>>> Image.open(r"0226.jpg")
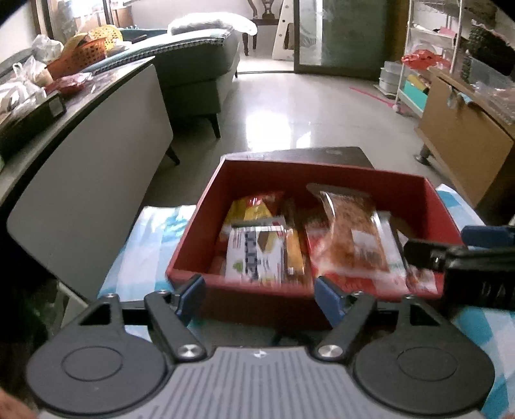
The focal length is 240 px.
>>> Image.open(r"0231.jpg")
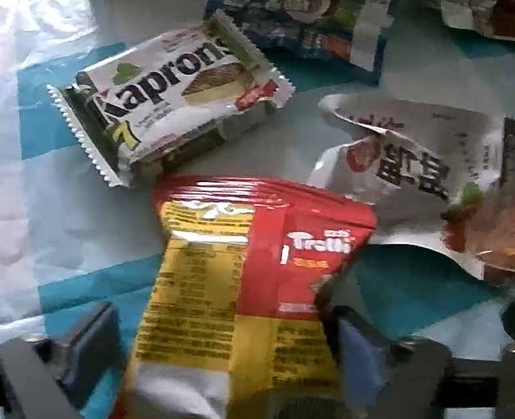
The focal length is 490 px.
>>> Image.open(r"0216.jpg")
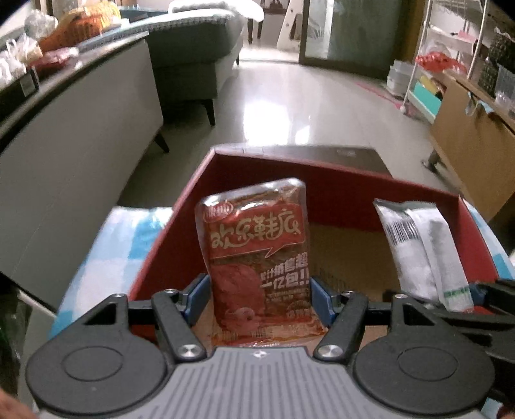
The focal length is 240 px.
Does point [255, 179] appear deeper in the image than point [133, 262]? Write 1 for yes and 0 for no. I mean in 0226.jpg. 1
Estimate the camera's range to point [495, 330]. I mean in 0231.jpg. That's 0.167 meters.
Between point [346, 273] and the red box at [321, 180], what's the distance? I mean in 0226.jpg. roughly 0.133 meters
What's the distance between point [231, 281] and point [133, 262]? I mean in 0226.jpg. About 0.167 meters apart.
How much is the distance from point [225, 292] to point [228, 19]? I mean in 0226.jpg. They're about 1.197 meters apart.
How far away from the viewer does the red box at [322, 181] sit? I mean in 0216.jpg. I'd estimate 0.220 meters.
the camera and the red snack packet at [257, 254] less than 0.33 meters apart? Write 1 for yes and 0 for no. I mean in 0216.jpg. 1
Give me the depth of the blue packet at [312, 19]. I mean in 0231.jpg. Estimated at 0.217 meters.
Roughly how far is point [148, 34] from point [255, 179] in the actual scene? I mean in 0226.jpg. roughly 1.572 meters
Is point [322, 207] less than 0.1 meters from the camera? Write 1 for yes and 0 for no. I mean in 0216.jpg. 0
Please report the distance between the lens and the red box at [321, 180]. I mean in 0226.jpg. Approximately 0.292 meters.
